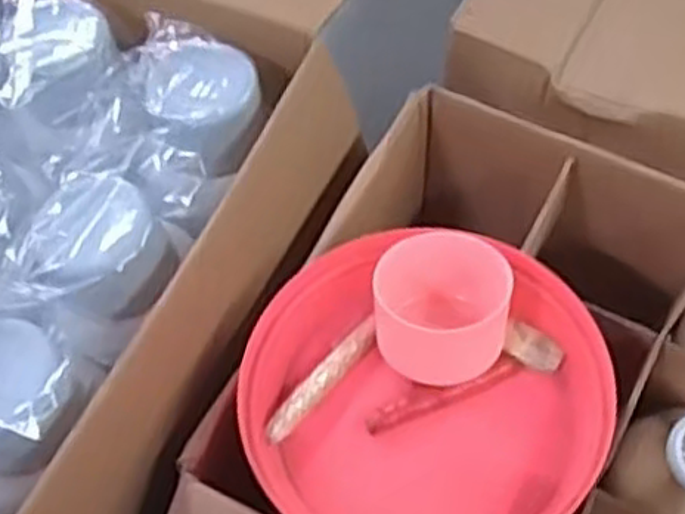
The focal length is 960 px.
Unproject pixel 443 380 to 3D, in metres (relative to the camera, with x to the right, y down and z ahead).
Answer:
(0.066, 0.080, 0.619)

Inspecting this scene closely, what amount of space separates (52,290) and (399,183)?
11.47 inches

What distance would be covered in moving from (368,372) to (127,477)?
17.0cm

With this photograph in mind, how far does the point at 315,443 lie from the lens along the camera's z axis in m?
0.62

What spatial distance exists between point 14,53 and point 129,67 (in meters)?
0.09

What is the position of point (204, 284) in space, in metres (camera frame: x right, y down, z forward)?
(-0.093, 0.019, 0.656)

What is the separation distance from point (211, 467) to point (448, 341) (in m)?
0.17

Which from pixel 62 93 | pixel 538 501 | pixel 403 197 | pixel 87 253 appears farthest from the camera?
pixel 403 197

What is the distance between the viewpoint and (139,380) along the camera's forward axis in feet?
2.02

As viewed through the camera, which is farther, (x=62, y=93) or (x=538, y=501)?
(x=62, y=93)

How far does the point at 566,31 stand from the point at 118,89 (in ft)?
1.20

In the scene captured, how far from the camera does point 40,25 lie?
76.6 cm

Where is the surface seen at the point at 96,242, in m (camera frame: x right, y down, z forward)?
(-0.164, -0.009, 0.655)

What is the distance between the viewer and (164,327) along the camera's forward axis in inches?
24.73

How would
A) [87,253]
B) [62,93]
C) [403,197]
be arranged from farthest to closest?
[403,197] > [62,93] > [87,253]

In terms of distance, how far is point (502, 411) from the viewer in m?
0.62

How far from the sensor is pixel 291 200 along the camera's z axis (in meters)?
0.73

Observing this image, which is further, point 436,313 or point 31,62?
point 31,62

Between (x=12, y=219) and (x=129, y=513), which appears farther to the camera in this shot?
(x=12, y=219)

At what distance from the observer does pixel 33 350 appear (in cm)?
64.0

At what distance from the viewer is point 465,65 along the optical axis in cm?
81.3

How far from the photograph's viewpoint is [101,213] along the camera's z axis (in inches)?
26.38

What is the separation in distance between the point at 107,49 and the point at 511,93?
0.33m
